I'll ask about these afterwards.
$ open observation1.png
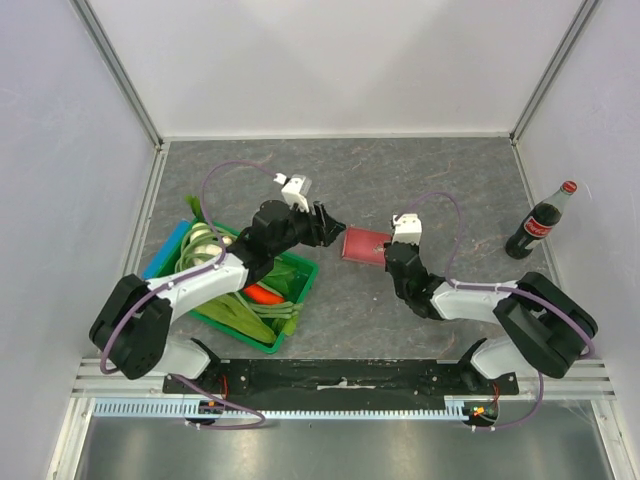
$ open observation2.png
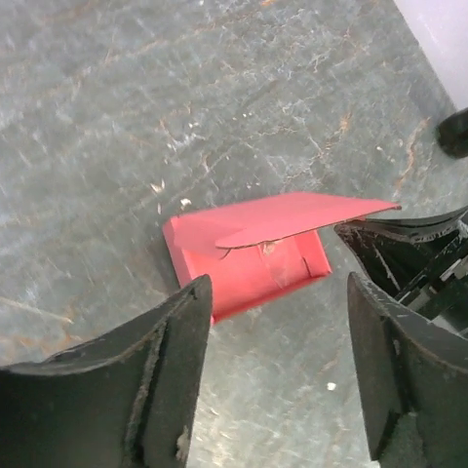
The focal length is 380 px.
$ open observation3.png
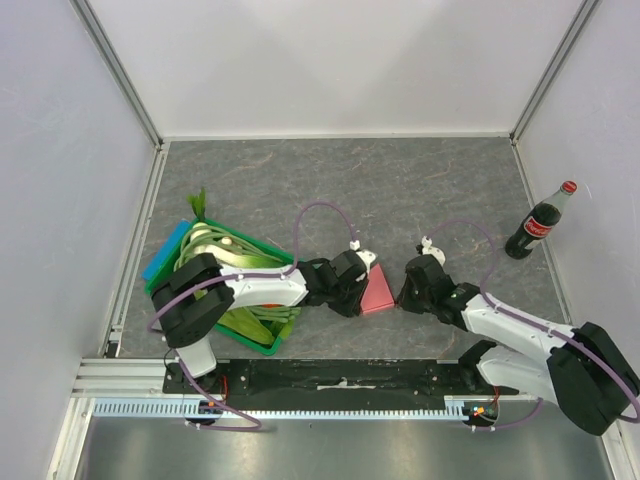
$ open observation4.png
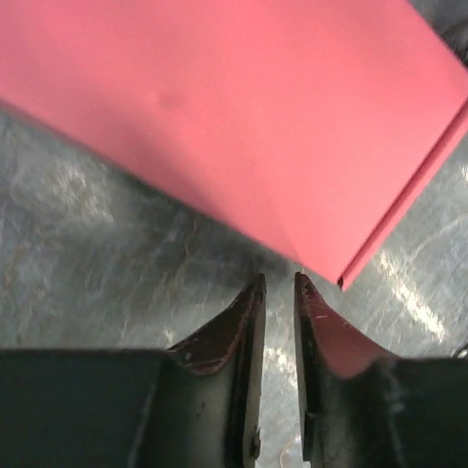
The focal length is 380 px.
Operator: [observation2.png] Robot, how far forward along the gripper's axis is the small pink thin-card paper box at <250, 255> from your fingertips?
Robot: The small pink thin-card paper box at <250, 255>: 11.8 cm.
